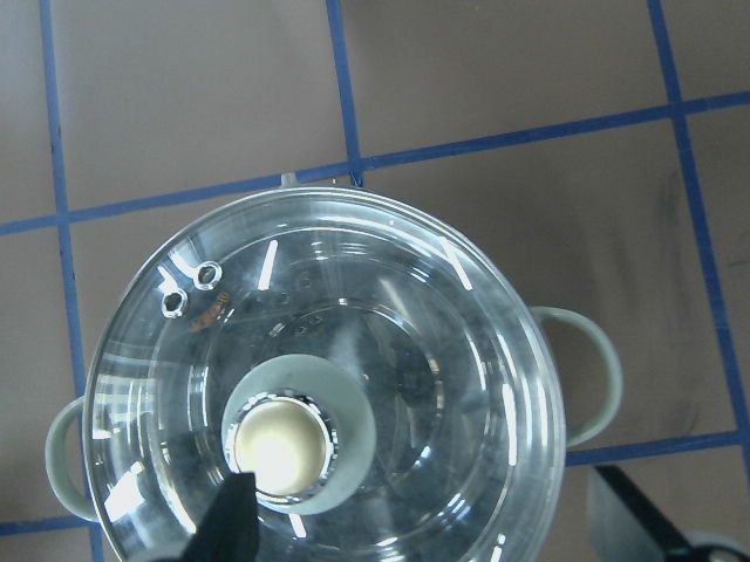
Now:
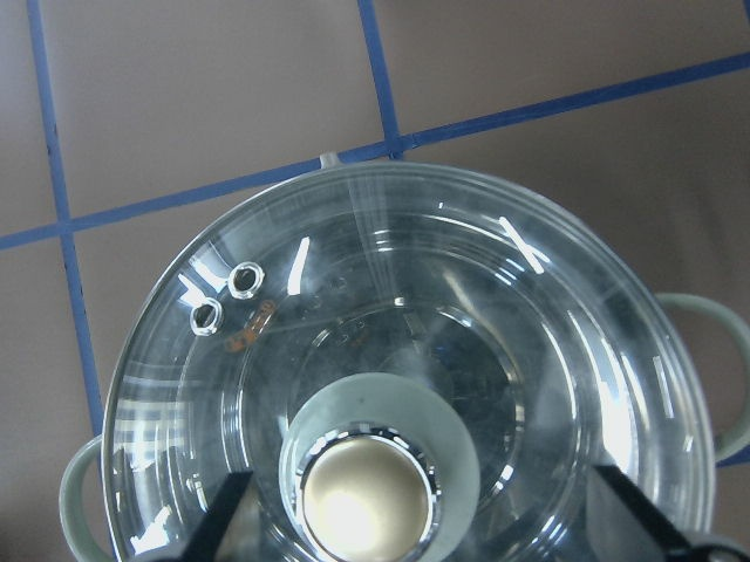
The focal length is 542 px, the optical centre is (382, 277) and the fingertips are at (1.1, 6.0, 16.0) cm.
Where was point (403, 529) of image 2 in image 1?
[307, 469]
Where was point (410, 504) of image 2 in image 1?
[314, 451]
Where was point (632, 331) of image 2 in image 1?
[515, 336]
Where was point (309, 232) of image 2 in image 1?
[264, 240]
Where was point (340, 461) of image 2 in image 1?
[264, 416]
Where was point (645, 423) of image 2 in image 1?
[523, 412]
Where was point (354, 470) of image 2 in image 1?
[274, 423]
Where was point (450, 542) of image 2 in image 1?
[349, 488]
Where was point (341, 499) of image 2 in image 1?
[262, 443]
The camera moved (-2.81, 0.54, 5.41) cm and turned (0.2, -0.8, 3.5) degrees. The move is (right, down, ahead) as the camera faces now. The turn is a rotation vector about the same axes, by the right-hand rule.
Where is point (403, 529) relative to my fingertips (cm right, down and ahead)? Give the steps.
Match in image 1: (307, 469)
Lens distortion: small
Corrected for the turn = (307, 469) rotated by (-0.2, 0.8, -3.5) degrees = (327, 475)
Shift in x = 327 − 403 = -76 px
Pixels from centre = 327 − 382 = -55 px
Depth = (focal length × move right − pixels from centre × move ahead) / shift = (542 × (-2.81) − (-55) × 5.41) / (-76) = (-1523.02 − (-297.55)) / (-76) = -1225.47 / (-76) = 16.1 cm
Right of the camera = (x − centre x) × depth / focal length = (403 − 382) × 16.1 / 542 = 0.6 cm
Down from the camera = (y − centre y) × depth / focal length = (529 − 277) × 16.1 / 542 = 7.5 cm
From the fingertips = (right, down, depth) − fingertips = (0.6, 7.5, 16.1) − (1.1, 6.0, 16.0) = (-0.5, 1.5, 0.1) cm
If I closed now, would that point be between the fingertips? maybe
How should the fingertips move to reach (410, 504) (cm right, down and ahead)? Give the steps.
Match in image 1: (314, 451)
Lens distortion: small
Corrected for the turn = (314, 451) rotated by (-0.2, 0.8, -3.5) degrees = (332, 456)
Shift in x = 332 − 410 = -78 px
Pixels from centre = 332 − 382 = -50 px
Depth = (focal length × move right − pixels from centre × move ahead) / shift = (542 × (-2.81) − (-50) × 5.41) / (-78) = (-1523.02 − (-270.5)) / (-78) = -1252.52 / (-78) = 16.1 cm
Right of the camera = (x − centre x) × depth / focal length = (410 − 382) × 16.1 / 542 = 0.8 cm
Down from the camera = (y − centre y) × depth / focal length = (504 − 277) × 16.1 / 542 = 6.7 cm
From the fingertips = (right, down, depth) − fingertips = (0.8, 6.7, 16.1) − (1.1, 6.0, 16.0) = (-0.3, 0.7, 0.1) cm
If I closed now, would that point be between the fingertips? yes
